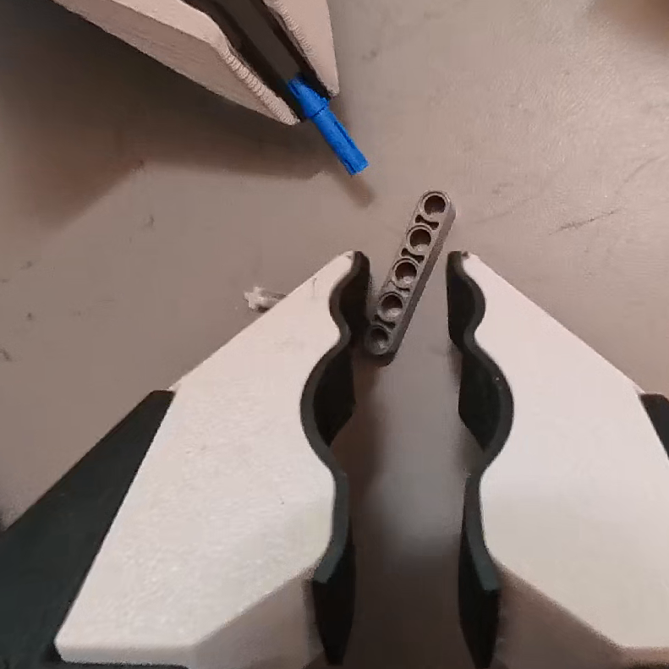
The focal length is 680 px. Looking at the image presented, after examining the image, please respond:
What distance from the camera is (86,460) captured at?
87 mm

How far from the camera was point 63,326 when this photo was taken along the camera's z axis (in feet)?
0.62

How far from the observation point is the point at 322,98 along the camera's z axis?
145 mm

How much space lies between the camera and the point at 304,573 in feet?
0.23

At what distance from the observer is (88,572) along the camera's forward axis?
73 millimetres

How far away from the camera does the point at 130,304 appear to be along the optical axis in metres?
0.18
